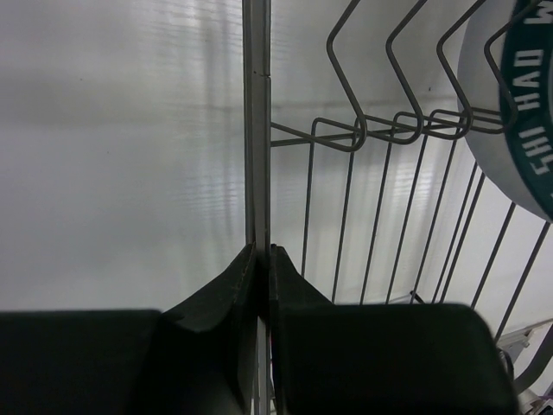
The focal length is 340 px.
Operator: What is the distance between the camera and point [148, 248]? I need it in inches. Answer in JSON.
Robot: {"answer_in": 8.8}
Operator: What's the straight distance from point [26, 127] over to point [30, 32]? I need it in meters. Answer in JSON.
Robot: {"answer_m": 0.044}
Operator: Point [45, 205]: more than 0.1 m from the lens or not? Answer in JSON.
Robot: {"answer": true}
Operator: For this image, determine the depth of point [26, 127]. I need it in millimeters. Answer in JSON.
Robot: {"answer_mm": 167}
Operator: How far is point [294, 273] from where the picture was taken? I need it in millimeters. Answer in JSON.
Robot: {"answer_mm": 104}
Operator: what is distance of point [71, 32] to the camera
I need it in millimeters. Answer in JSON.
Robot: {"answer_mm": 157}
